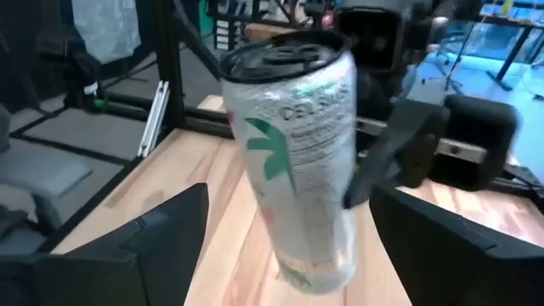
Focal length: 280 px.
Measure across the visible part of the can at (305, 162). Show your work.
Actual size ~ 5.0 cm
Endpoints: (246, 168), (354, 158)
Apparent size = sqrt((354 - 246)**2 + (168 - 158)**2) = 108 px
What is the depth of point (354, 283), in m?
0.352
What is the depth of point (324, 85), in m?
0.100
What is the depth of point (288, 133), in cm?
10.8
